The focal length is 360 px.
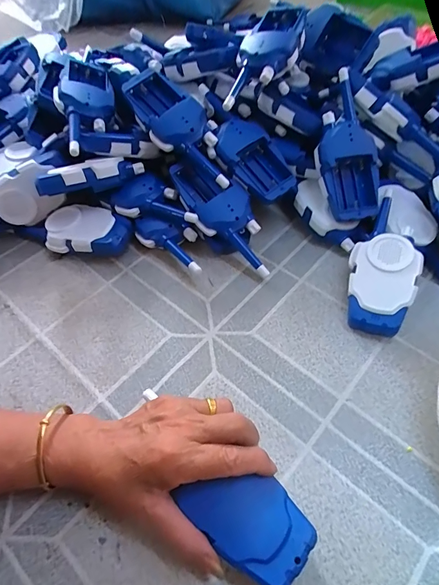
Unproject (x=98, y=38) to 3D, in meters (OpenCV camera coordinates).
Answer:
(-0.224, -0.472, 0.667)

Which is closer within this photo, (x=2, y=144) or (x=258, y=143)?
(x=258, y=143)

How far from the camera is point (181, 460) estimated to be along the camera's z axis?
0.784 feet

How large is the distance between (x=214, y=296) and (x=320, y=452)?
0.183 m

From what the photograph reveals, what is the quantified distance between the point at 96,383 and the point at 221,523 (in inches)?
6.64

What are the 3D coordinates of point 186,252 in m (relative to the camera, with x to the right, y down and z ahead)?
(-0.039, -0.048, 0.425)

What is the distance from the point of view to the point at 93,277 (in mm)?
416

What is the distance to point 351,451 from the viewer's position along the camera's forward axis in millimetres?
300

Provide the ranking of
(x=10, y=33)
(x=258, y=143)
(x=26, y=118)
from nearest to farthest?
(x=258, y=143) → (x=26, y=118) → (x=10, y=33)

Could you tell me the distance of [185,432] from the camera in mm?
254

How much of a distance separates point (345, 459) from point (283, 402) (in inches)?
2.63

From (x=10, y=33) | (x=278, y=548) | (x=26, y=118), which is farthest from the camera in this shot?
(x=10, y=33)

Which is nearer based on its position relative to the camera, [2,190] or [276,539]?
[276,539]

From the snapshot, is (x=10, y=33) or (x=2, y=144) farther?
(x=10, y=33)

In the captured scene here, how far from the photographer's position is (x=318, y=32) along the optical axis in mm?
406

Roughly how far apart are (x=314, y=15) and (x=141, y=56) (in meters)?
0.197

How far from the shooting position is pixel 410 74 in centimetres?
37.2

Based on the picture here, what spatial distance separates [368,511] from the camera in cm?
27.7

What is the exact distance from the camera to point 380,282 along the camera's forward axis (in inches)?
13.72

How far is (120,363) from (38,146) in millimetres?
284

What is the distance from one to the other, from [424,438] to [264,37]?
16.00 inches

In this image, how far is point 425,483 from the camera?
0.285m

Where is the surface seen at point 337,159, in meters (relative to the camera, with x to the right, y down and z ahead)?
(0.122, -0.137, 0.371)
